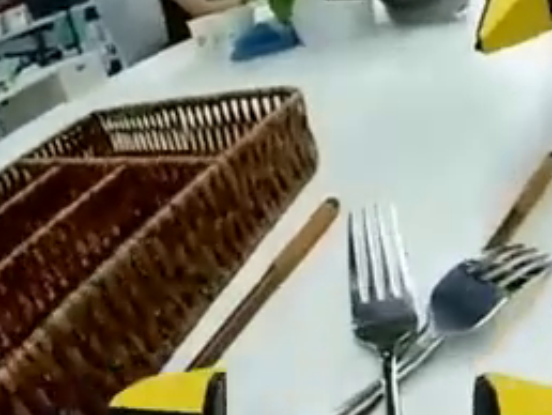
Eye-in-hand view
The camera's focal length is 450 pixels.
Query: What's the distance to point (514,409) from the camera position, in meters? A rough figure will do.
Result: 0.08 meters
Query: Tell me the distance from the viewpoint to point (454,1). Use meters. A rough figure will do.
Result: 0.58 meters
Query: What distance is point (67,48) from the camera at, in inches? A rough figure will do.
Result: 141 inches
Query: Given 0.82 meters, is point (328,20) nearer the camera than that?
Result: yes
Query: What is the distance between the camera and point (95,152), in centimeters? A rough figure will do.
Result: 42 centimeters
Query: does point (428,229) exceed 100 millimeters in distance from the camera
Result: yes
